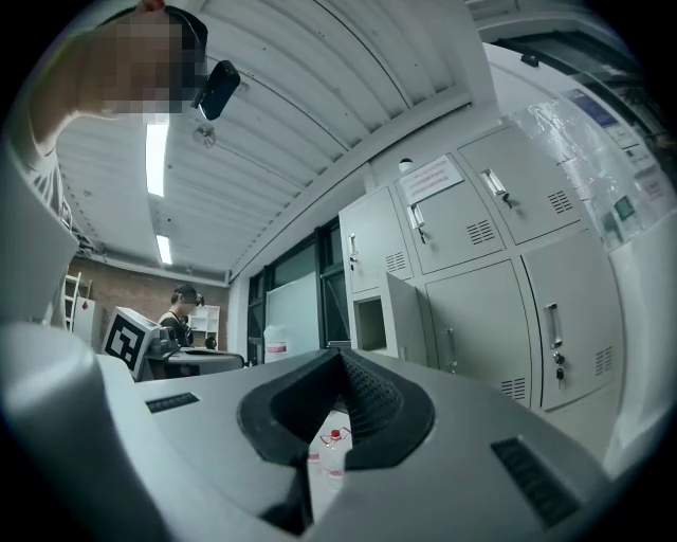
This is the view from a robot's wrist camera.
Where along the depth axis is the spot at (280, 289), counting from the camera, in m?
2.74
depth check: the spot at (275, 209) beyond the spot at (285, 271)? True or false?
false
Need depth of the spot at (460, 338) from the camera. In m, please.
0.36
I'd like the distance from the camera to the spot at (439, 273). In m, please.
0.44
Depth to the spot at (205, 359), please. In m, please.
0.16
